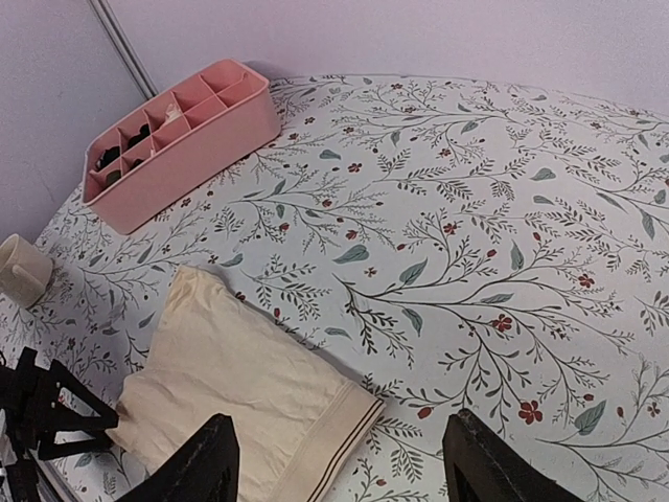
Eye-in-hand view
Question: Without moving the gripper, would the pink tray at (228, 119) need to be moved left to get in line with it? Write 1 for yes and 0 for no.
Answer: 0

Question: To avoid a collision with the fabric at (220, 358), should the gripper sidestep left or right?
Answer: right

Question: So if the arm pushes the gripper 50 cm forward, do the fingertips end up past the pink tray at (228, 119) or not? Write 1 for yes and 0 for no.
Answer: 1

Question: Down or up — which way should the gripper shift in the frame to approach the pink tray at (228, 119)?
Answer: up

